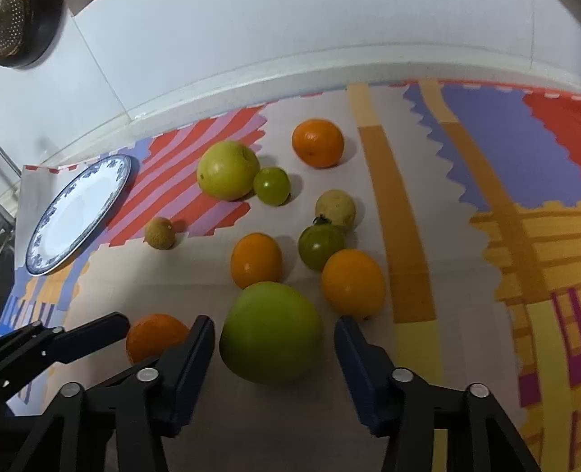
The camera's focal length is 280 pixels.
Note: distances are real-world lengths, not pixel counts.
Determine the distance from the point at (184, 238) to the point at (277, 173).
92 millimeters
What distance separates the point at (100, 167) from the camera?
357 millimeters
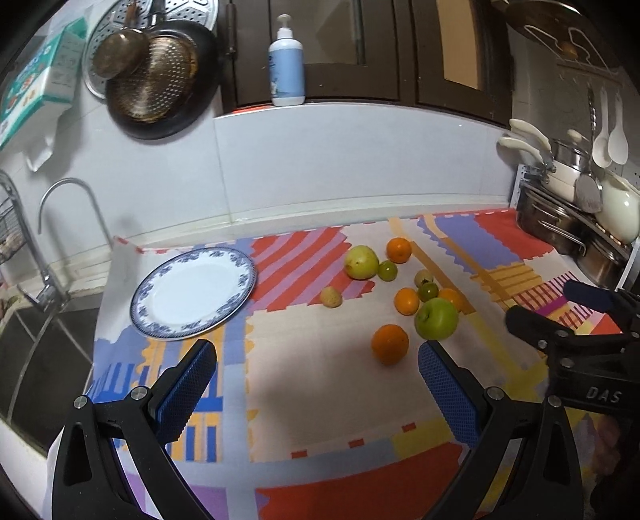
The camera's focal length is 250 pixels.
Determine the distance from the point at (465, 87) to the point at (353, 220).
465 millimeters
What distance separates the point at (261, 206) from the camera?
445 millimeters
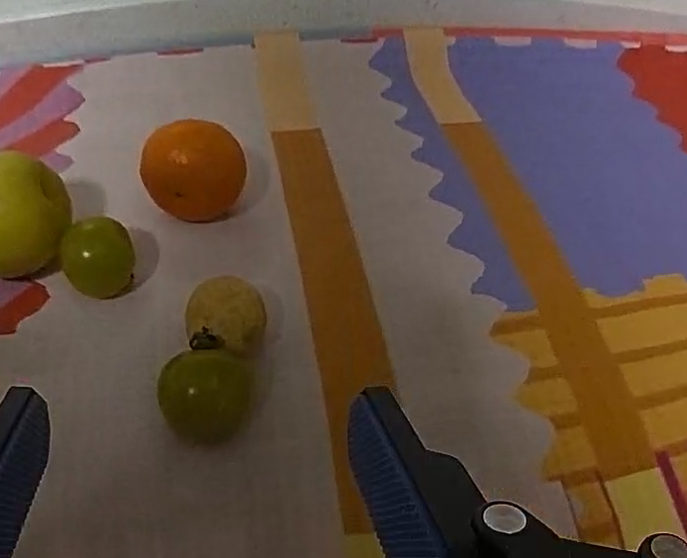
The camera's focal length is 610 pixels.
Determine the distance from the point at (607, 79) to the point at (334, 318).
255 millimeters
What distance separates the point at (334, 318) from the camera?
218 millimeters
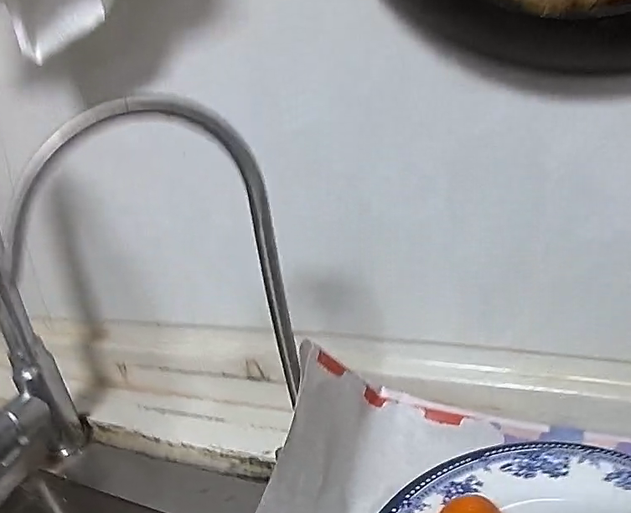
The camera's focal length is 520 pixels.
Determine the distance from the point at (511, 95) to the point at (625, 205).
89 millimeters
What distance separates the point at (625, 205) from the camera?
251 millimeters
